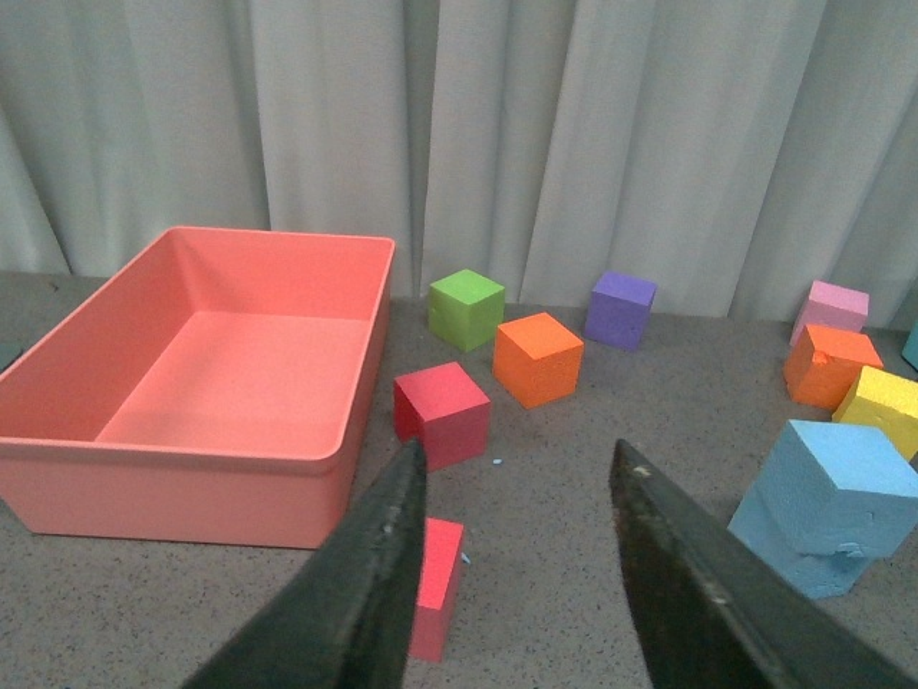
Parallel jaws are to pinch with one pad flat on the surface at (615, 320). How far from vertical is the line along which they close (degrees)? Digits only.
88

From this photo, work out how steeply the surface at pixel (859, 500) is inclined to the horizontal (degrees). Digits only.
89

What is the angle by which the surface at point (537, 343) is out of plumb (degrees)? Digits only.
88

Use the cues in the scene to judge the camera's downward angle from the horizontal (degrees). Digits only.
33

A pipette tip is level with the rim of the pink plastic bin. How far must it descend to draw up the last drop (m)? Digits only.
0.101

